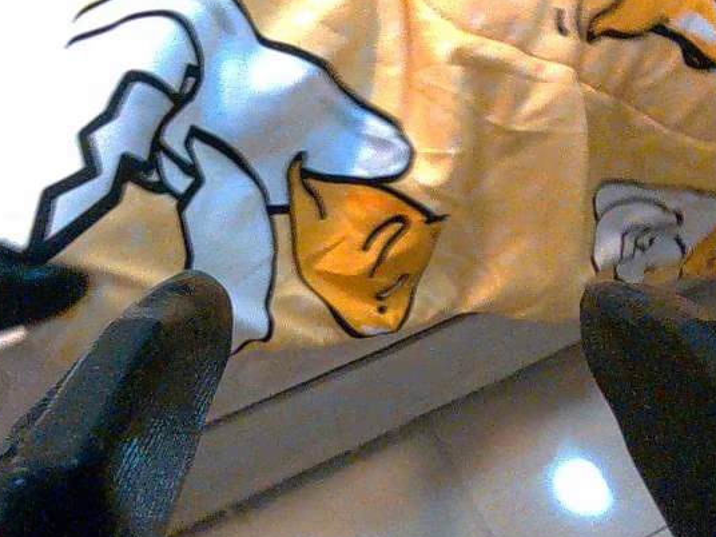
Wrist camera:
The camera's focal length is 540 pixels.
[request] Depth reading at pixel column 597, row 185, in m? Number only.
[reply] 0.446
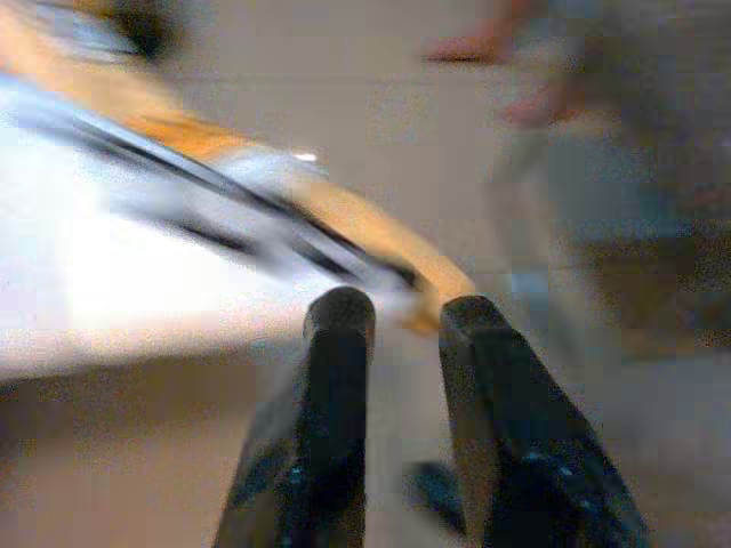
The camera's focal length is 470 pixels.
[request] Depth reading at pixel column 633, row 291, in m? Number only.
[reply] 0.886
